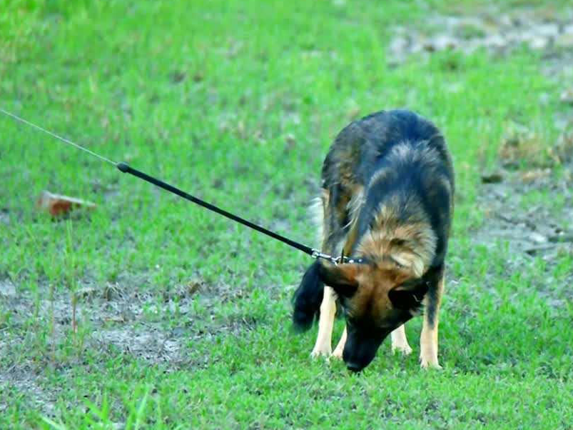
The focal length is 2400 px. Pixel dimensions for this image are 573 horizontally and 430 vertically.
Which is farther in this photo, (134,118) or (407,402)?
(134,118)

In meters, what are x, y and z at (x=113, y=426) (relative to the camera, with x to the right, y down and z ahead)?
(-0.79, 0.97, 10.99)

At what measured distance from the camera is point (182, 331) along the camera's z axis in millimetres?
14925

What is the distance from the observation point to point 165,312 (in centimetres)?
1545

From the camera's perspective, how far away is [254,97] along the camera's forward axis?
24.8 metres

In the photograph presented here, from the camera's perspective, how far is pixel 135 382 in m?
12.9

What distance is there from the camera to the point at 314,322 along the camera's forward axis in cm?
1534

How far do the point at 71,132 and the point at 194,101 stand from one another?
9.12 feet

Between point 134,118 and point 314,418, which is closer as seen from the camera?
point 314,418

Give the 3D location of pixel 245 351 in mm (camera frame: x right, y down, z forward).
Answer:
(-244, 807, 14148)

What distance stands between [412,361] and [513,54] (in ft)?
49.1

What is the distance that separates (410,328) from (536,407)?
3.26m

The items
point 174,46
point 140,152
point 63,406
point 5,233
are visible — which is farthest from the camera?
point 174,46

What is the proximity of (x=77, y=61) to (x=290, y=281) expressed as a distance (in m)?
9.89

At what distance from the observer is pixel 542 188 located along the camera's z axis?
21.0 m

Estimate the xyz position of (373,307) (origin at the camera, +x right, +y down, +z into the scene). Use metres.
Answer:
(0.47, 0.50, 12.99)

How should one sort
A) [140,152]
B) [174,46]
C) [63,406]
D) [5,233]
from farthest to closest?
1. [174,46]
2. [140,152]
3. [5,233]
4. [63,406]

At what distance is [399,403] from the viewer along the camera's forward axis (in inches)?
498

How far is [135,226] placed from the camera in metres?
18.5

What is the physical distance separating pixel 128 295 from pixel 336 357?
2.29m

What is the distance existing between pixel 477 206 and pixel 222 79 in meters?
6.20

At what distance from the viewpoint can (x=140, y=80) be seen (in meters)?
25.3

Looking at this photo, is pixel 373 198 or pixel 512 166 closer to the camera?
pixel 373 198
